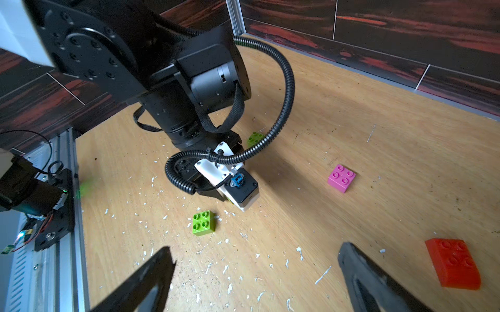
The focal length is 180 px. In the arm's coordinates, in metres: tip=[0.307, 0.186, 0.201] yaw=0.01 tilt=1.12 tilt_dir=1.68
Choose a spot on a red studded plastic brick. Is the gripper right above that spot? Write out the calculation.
Red studded plastic brick: pixel (455, 267)
Spot straight below the gripper: (278, 280)
Error right in the picture ≈ 0.205 m
Error up in the picture ≈ 0.010 m
Picture right, in the arm's axes = (cos(yaw), sin(yaw)) = (cos(0.01), sin(0.01)) = (1.000, 0.010)
Picture up, in the arm's axes = (-sin(yaw), cos(yaw)) = (-0.010, 1.000)
Move = error right × picture right + error up × picture up = 0.205 × (1.000, 0.010) + 0.010 × (-0.010, 1.000) = (0.205, 0.012) m
New position = tip + move = (0.307, 0.186) + (0.205, 0.012) = (0.512, 0.198) m
Distance to move = √(0.205² + 0.012²) = 0.205 m
Lined up (within 0.02 m)? 0.205 ≥ 0.02, so no
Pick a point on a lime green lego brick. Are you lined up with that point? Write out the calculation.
Lime green lego brick: pixel (204, 222)
Spot straight below the gripper: (278, 280)
Error right in the picture ≈ -0.117 m
Error up in the picture ≈ 0.074 m
Picture right, in the arm's axes = (cos(yaw), sin(yaw)) = (cos(0.01), sin(0.01)) = (1.000, 0.010)
Picture up, in the arm's axes = (-sin(yaw), cos(yaw)) = (-0.010, 1.000)
Move = error right × picture right + error up × picture up = -0.117 × (1.000, 0.010) + 0.074 × (-0.010, 1.000) = (-0.118, 0.073) m
New position = tip + move = (0.307, 0.186) + (-0.118, 0.073) = (0.189, 0.259) m
Distance to move = √((-0.118)² + 0.073²) = 0.139 m
Lined up (within 0.02 m)? 0.139 ≥ 0.02, so no
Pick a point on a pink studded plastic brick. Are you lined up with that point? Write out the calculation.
Pink studded plastic brick: pixel (341, 178)
Spot straight below the gripper: (278, 280)
Error right in the picture ≈ 0.114 m
Error up in the picture ≈ 0.129 m
Picture right, in the arm's axes = (cos(yaw), sin(yaw)) = (cos(0.01), sin(0.01)) = (1.000, 0.010)
Picture up, in the arm's axes = (-sin(yaw), cos(yaw)) = (-0.010, 1.000)
Move = error right × picture right + error up × picture up = 0.114 × (1.000, 0.010) + 0.129 × (-0.010, 1.000) = (0.113, 0.130) m
New position = tip + move = (0.307, 0.186) + (0.113, 0.130) = (0.420, 0.316) m
Distance to move = √(0.113² + 0.130²) = 0.172 m
Lined up (within 0.02 m)? 0.172 ≥ 0.02, so no
